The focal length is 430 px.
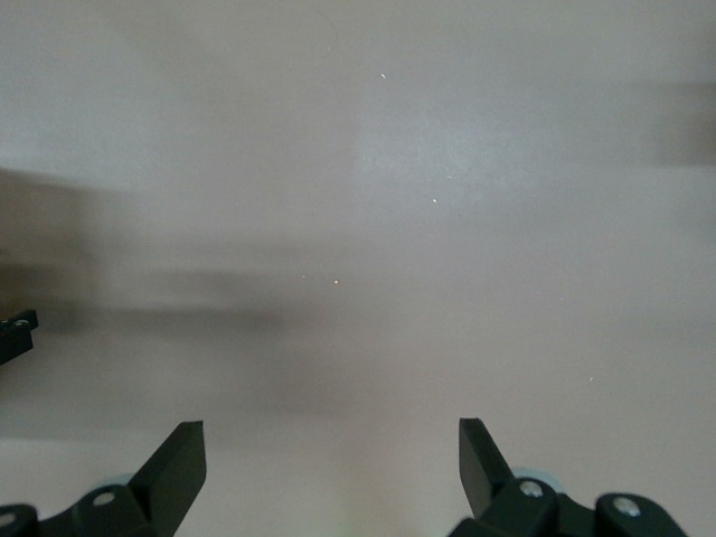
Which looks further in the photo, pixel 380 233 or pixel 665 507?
pixel 665 507

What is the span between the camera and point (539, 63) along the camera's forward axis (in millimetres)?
549

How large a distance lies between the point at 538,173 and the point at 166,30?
516mm

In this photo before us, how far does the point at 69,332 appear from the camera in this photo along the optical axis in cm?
61.8

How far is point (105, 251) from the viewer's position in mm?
597

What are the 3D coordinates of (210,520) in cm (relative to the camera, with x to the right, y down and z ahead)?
(-23.4, 39.1, 66.9)

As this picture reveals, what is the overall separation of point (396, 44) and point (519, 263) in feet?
1.084

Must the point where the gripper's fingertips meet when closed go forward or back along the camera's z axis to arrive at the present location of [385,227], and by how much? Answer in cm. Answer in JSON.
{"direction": "forward", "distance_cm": 42.4}

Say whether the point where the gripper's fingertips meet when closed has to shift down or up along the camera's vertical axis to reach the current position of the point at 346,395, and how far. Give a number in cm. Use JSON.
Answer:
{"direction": "down", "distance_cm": 12.2}

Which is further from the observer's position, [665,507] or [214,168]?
[665,507]

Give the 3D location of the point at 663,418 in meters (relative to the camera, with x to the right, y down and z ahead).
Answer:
(0.445, 0.218, 0.629)

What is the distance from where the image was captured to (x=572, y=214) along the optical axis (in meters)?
0.581

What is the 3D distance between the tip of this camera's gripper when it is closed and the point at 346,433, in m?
0.510

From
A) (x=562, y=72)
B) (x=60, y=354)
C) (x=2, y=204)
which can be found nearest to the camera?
(x=562, y=72)

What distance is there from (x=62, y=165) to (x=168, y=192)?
0.147 meters

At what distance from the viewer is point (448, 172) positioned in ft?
1.882

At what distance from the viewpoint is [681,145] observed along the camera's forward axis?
56.2cm

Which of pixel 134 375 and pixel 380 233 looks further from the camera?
pixel 134 375

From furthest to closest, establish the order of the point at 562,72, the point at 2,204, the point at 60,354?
1. the point at 60,354
2. the point at 2,204
3. the point at 562,72

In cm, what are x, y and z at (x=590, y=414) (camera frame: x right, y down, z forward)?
(33.6, 21.1, 62.9)

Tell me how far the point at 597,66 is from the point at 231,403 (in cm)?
67.7

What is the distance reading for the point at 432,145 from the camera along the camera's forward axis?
569 mm

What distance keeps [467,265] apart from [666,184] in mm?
284

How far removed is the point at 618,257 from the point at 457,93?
313 mm

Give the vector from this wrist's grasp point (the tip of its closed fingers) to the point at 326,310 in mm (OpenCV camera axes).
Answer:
(-38, -4, 444)

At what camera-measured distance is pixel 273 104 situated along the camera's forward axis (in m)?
0.562

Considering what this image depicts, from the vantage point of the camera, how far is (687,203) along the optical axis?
0.574 m
